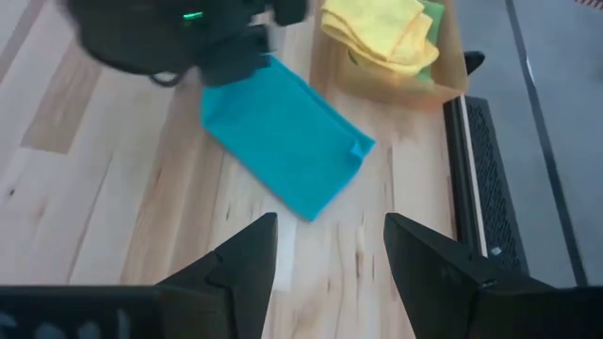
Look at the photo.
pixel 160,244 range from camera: 32.3 cm.
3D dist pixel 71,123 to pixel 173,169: 12.4 cm.
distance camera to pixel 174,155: 36.0 cm.
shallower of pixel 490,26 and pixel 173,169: Pixel 173,169.
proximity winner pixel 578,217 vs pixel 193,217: Pixel 193,217.
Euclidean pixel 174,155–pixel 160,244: 10.3 cm.
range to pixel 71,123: 34.2 cm.
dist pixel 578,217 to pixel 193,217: 209.5 cm.
